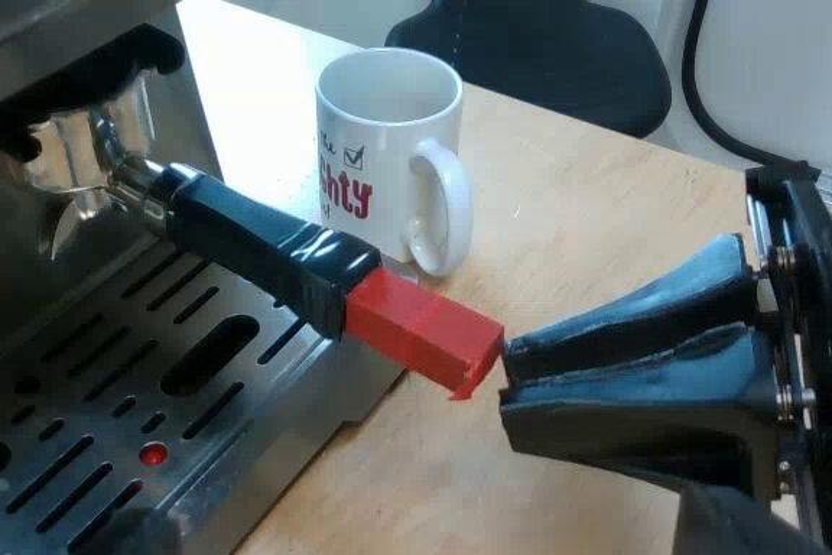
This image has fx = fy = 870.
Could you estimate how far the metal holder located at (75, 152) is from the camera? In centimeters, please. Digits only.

28.7

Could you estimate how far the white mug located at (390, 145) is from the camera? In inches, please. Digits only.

18.0

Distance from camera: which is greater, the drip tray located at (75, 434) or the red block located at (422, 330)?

drip tray

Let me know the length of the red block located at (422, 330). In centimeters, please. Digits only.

4.8

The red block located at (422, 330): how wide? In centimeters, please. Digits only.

2.5

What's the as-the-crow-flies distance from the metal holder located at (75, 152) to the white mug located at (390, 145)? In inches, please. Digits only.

7.9

